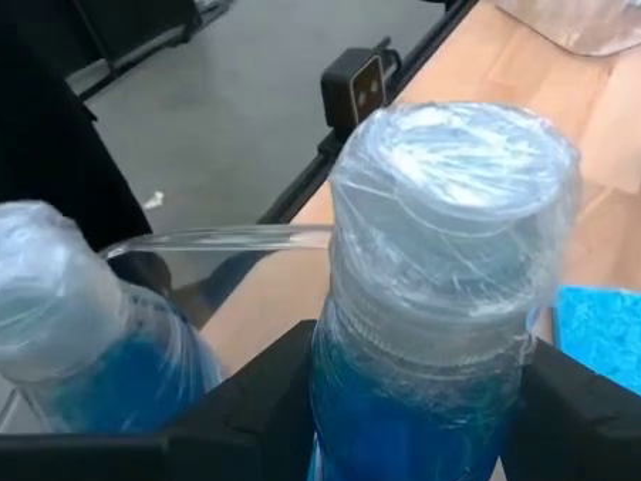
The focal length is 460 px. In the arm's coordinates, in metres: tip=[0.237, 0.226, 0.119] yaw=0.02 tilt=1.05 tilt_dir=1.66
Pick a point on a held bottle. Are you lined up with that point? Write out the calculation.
Held bottle: pixel (432, 298)
Spot straight below the gripper: (398, 337)
Error right in the picture ~ 0.006 m
Error up in the picture ~ -0.015 m (measured in the arm's xy plane; from this camera angle, the point appears above the landing spot)
Picture right, in the arm's axes = (cos(yaw), sin(yaw)) = (cos(0.02), sin(0.02)) = (1.000, 0.020)
Picture up, in the arm's axes = (-sin(yaw), cos(yaw)) = (-0.020, 1.000)
Move = error right * picture right + error up * picture up = 0.006 * (1.000, 0.020) + (-0.015) * (-0.020, 1.000) = (0.006, -0.015) m
Target = tip + move = (0.237, 0.226) + (0.006, -0.015) = (0.243, 0.211) m
Distance to move = sqrt(0.006**2 + (-0.015)**2) = 0.016 m
Lined up (within 0.02 m)? 0.016 < 0.02, so yes
